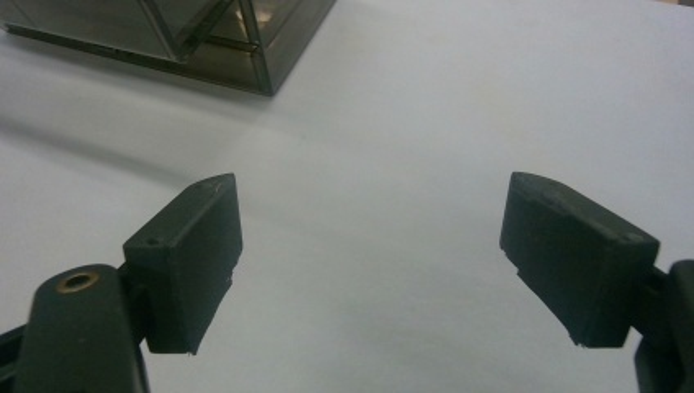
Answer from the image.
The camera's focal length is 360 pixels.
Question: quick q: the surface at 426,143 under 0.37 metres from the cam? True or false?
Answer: true

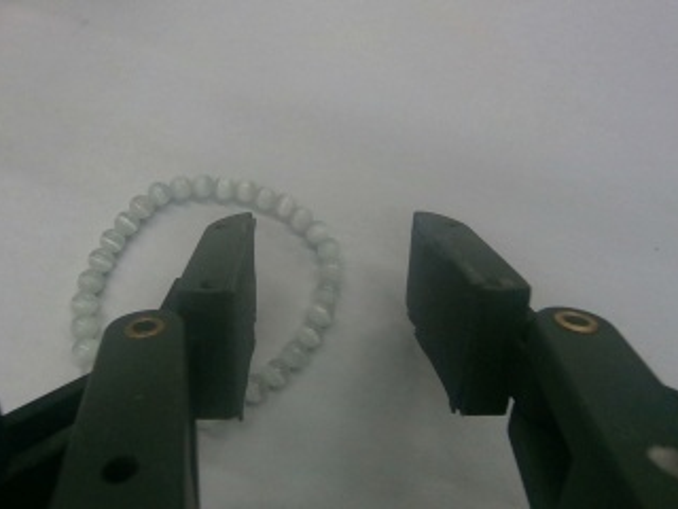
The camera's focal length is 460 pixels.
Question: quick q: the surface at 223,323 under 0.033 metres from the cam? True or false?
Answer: false

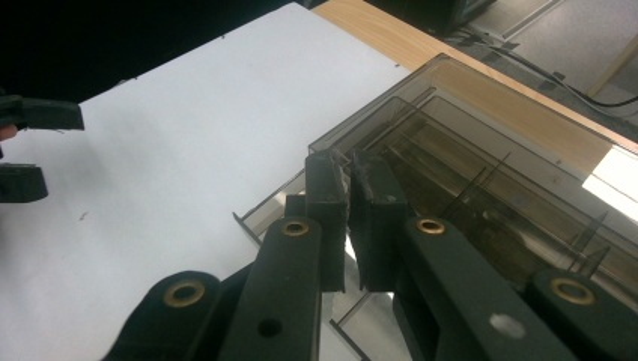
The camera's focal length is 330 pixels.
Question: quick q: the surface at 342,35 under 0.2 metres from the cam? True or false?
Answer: false

